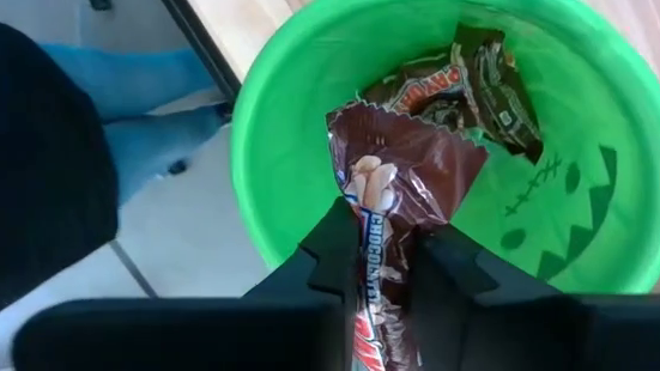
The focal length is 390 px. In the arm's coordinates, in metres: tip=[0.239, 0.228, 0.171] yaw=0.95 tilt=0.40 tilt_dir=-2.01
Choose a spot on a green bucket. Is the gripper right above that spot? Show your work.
Green bucket: at (576, 216)
Spot straight below the gripper: (388, 219)
Offset right in the picture: about 0.063 m
Offset up in the picture: about -0.036 m
Picture right, in the arm's axes = (cos(yaw), sin(yaw)) = (cos(0.95), sin(0.95)) = (0.582, 0.813)
Picture up, in the arm's axes = (-sin(yaw), cos(yaw)) = (-0.813, 0.582)
Move = offset right * picture right + offset up * picture up = 0.063 * (0.582, 0.813) + (-0.036) * (-0.813, 0.582) = (0.066, 0.030) m
Goal = tip + move = (0.239, 0.228) + (0.066, 0.030) = (0.305, 0.258) m
Length of the move = sqrt(0.066^2 + 0.030^2) = 0.072 m
Lined up (within 0.02 m)? 0.072 >= 0.02, so no
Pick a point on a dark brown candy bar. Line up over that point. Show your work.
Dark brown candy bar: at (508, 114)
Spot straight below the gripper: (388, 219)
Offset right in the picture: about 0.026 m
Offset up in the picture: about -0.009 m (as if seen from straight overhead; perspective puts the point's pixel above the landing spot)
Picture right, in the arm's axes = (cos(yaw), sin(yaw)) = (cos(0.95), sin(0.95)) = (0.582, 0.813)
Picture up, in the arm's axes = (-sin(yaw), cos(yaw)) = (-0.813, 0.582)
Move = offset right * picture right + offset up * picture up = 0.026 * (0.582, 0.813) + (-0.009) * (-0.813, 0.582) = (0.022, 0.016) m
Goal = tip + move = (0.239, 0.228) + (0.022, 0.016) = (0.261, 0.244) m
Length of the move = sqrt(0.022^2 + 0.016^2) = 0.027 m
Lined up before moving (within 0.02 m)? 0.027 >= 0.02, so no
